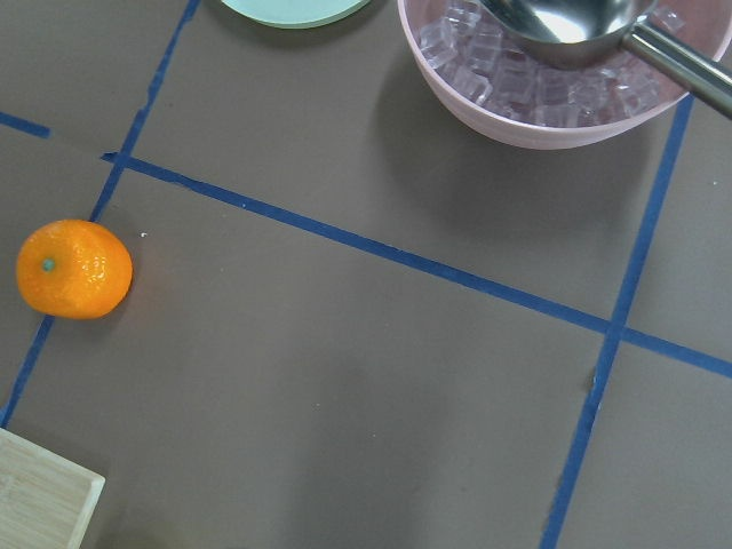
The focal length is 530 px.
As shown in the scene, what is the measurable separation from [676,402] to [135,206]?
0.425 metres

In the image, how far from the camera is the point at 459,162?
0.401 m

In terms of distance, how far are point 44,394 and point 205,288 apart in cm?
14.9

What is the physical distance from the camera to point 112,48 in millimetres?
451

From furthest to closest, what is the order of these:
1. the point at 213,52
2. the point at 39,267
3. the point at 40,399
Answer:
the point at 213,52 > the point at 40,399 > the point at 39,267

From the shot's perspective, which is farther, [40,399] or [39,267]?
[40,399]

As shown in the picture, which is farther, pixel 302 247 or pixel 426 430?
pixel 302 247

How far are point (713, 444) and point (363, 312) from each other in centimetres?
25.1

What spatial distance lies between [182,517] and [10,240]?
262mm

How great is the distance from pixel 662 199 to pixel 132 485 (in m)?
0.438

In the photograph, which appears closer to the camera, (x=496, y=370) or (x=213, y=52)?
(x=496, y=370)

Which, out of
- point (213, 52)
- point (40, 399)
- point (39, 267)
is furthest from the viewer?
point (213, 52)

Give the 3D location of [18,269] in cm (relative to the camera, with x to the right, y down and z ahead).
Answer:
(-24.5, -0.2, 37.2)

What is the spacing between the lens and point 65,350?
410mm

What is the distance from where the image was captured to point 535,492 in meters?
0.357

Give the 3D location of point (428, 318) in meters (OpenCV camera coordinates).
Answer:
(0.044, 0.033, 0.384)

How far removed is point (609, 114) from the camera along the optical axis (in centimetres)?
34.0

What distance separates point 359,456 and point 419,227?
17.2 centimetres

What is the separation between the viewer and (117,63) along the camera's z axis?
1.470 ft

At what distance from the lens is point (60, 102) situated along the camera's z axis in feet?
1.470

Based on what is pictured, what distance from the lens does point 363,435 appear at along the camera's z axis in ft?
1.233

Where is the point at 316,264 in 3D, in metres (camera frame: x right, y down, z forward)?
(-0.039, -0.006, 0.400)

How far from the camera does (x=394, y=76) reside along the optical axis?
419 millimetres
